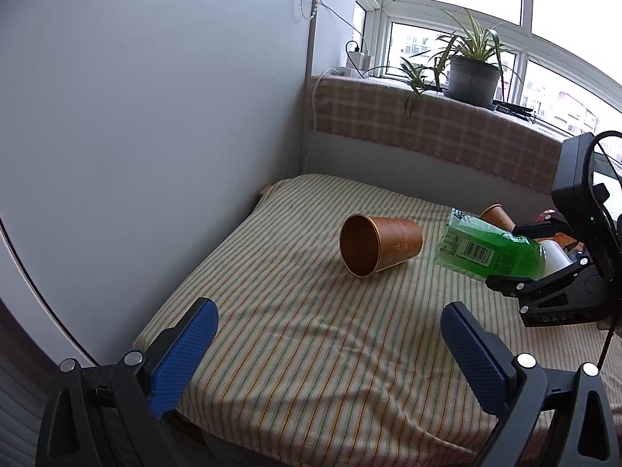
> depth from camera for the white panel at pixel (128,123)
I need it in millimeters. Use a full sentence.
The z-distance from the camera to the white panel at pixel (128,123) is 215 mm.
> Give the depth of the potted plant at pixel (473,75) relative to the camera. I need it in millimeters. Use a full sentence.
Measured from the camera, the potted plant at pixel (473,75) is 497 mm away.
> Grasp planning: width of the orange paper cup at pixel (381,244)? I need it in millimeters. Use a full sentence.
Side to side, the width of the orange paper cup at pixel (381,244) is about 59 mm.
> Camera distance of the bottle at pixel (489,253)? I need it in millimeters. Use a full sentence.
Seen from the camera, the bottle at pixel (489,253) lies at a depth of 221 mm.
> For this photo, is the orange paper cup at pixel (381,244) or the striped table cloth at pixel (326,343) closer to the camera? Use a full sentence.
Between the orange paper cup at pixel (381,244) and the striped table cloth at pixel (326,343), the one that comes first in depth is the striped table cloth.
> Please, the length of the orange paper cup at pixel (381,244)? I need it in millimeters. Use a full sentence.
Lengthwise, the orange paper cup at pixel (381,244) comes in at around 99 mm.
